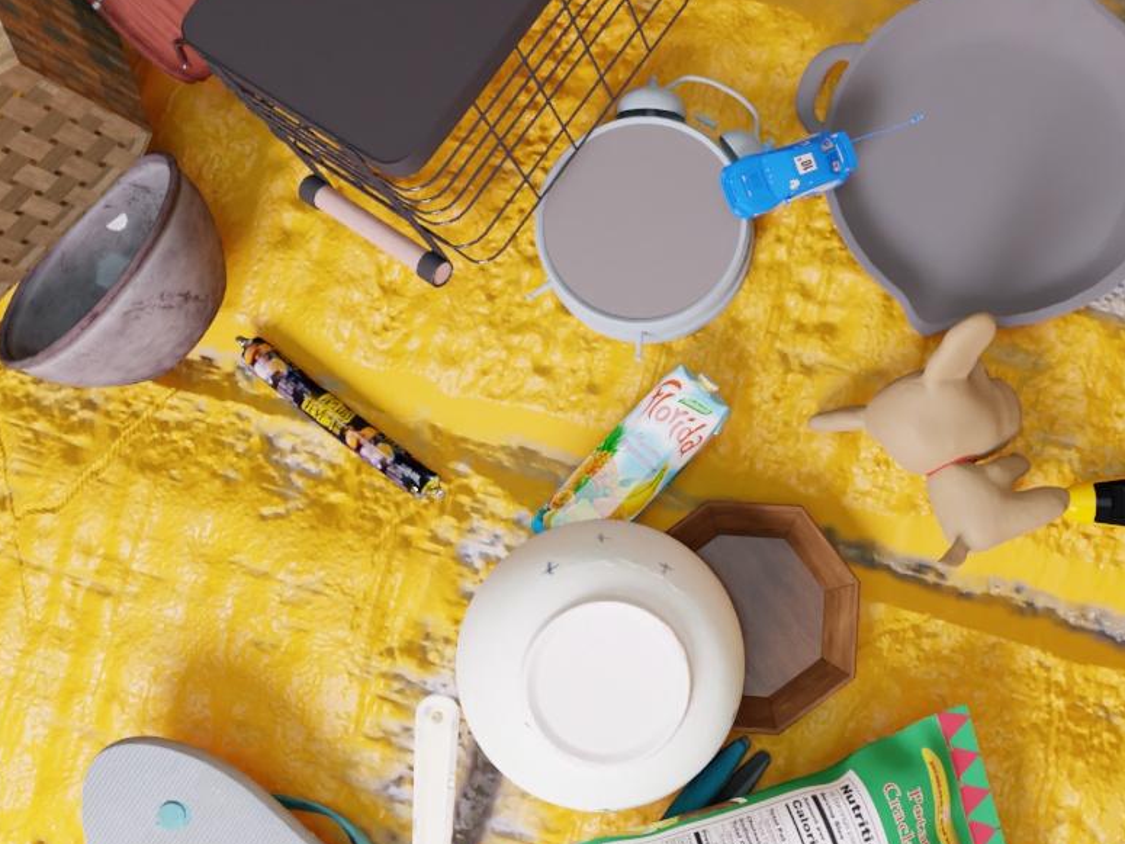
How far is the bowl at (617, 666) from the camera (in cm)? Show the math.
Endpoints: (599, 520), (599, 812)
Actual size ≈ 14.8 cm
Size in pixels = 812 − 520 = 292 px
Focal length ≈ 1330 px
Distance = focal length × actual size ÷ size in pixels = 1330 × 14.8 ÷ 292 = 67.4 cm
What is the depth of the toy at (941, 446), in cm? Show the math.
Endpoints: (942, 337), (1059, 518)
Actual size ≈ 11.3 cm
Size in pixels = √((1059 − 942)² + (518 − 337)²) = 216 px
Distance = focal length × actual size ÷ size in pixels = 1330 × 11.3 ÷ 216 = 69.6 cm
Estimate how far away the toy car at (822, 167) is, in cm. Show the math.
Endpoints: (722, 191), (922, 118)
Actual size ≈ 11.2 cm
Size in pixels = √((922 − 722)² + (191 − 118)²) = 213 px
Distance = focal length × actual size ÷ size in pixels = 1330 × 11.2 ÷ 213 = 69.9 cm
